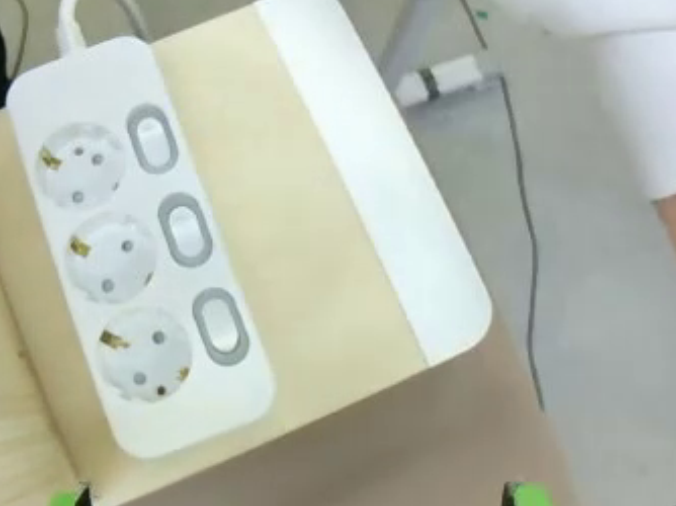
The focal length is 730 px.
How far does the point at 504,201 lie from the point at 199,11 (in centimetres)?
70.8

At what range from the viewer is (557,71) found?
1474 mm

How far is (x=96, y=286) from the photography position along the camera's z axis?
28.4cm

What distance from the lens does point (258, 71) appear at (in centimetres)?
34.8

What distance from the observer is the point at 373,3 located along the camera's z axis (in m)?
1.45

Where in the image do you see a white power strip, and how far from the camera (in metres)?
(146, 278), 0.285 metres

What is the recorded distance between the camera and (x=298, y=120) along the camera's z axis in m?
0.35

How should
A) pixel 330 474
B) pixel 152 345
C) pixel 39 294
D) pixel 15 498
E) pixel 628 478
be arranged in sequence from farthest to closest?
pixel 628 478 → pixel 330 474 → pixel 39 294 → pixel 152 345 → pixel 15 498

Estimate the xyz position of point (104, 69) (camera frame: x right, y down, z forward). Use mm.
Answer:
(-99, -80, 299)

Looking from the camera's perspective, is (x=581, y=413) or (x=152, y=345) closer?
(x=152, y=345)

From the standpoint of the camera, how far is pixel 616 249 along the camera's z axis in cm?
140.4

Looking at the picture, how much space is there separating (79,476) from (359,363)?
13.6cm

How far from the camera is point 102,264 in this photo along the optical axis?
285 mm

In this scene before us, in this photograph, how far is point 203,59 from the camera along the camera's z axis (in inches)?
13.65

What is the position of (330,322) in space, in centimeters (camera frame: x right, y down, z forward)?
(-0.3, 3.1, 32.9)

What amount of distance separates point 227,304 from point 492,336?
0.17 meters

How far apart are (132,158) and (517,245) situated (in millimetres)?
1169

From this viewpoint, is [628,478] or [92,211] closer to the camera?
[92,211]
